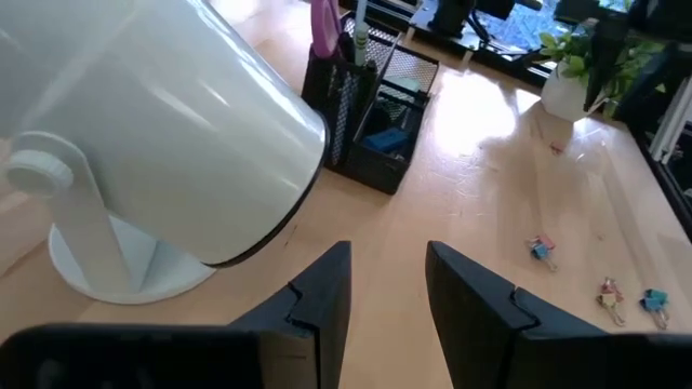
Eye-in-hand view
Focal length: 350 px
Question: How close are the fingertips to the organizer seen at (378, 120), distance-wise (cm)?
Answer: 28.1

